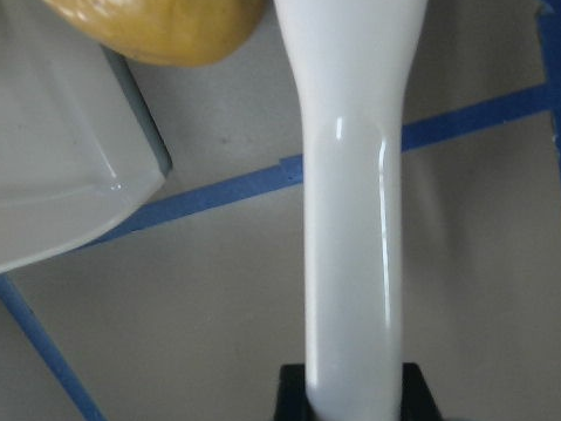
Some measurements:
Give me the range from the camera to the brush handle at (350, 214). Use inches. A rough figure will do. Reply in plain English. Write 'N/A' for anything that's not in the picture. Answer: About 5 inches.
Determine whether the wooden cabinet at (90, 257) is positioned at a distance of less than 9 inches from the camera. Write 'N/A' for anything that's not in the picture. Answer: N/A
